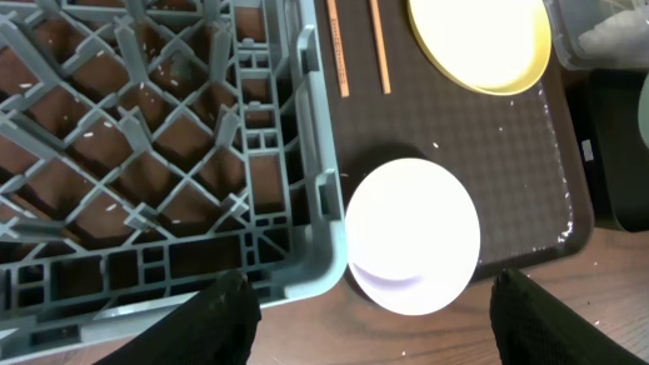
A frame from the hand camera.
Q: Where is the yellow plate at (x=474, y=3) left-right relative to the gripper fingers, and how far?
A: 12 centimeters right or so.
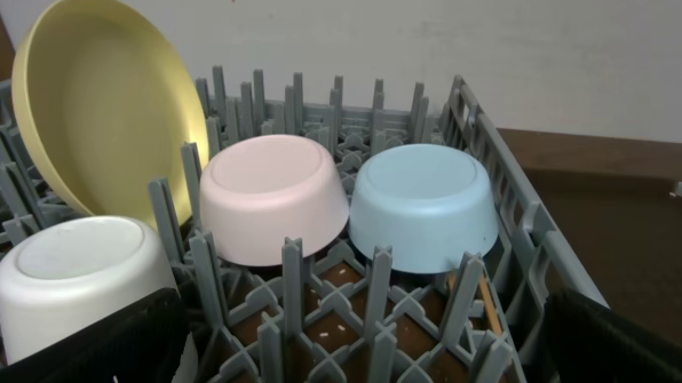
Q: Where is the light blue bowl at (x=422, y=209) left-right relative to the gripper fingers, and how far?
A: 4 centimeters right or so.
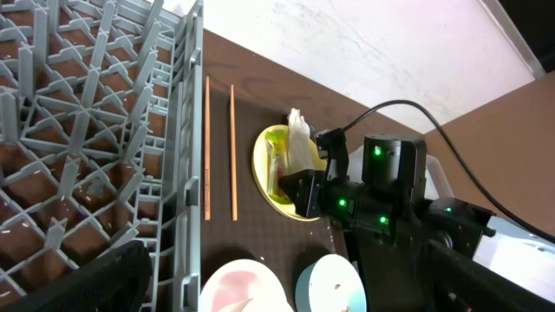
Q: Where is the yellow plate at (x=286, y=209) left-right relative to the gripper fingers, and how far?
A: 1 centimeter right or so.
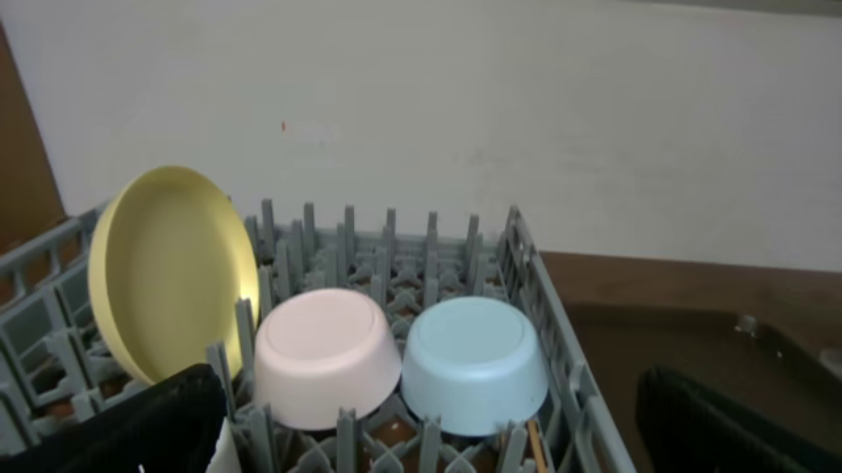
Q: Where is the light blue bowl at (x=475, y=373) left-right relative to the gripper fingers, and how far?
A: 3 centimeters right or so.
